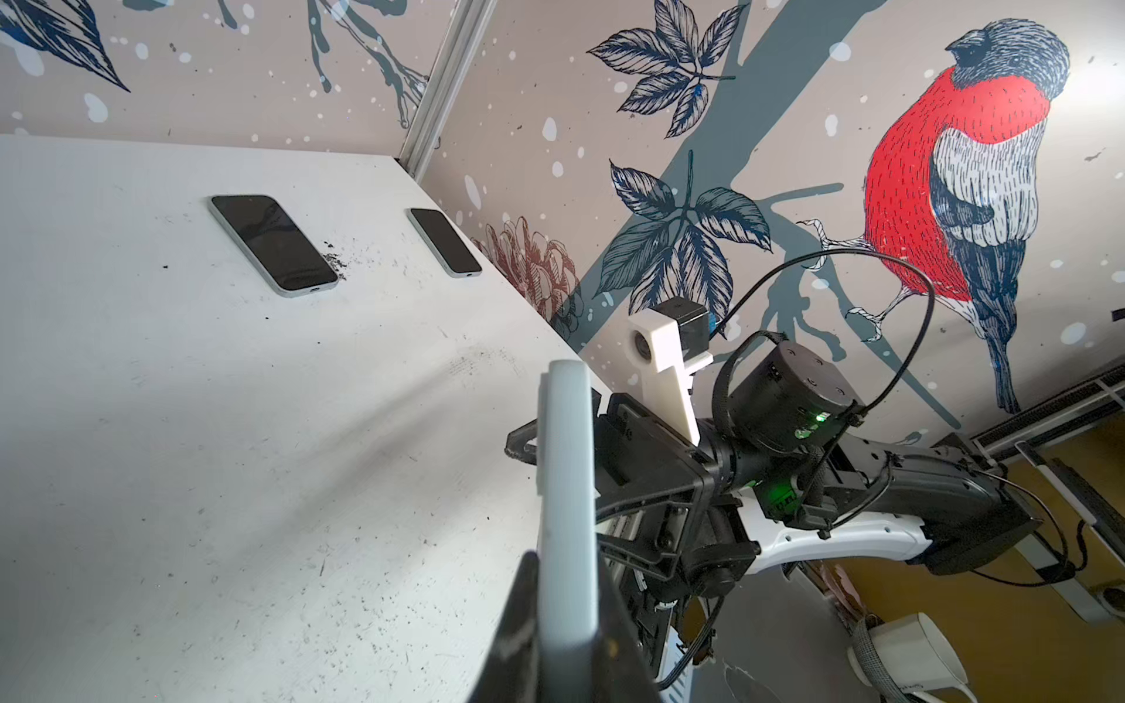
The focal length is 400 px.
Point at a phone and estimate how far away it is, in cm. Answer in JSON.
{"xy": [263, 230], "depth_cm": 47.4}
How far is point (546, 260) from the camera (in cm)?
77.5
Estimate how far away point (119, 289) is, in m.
0.35
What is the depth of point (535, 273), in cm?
79.5
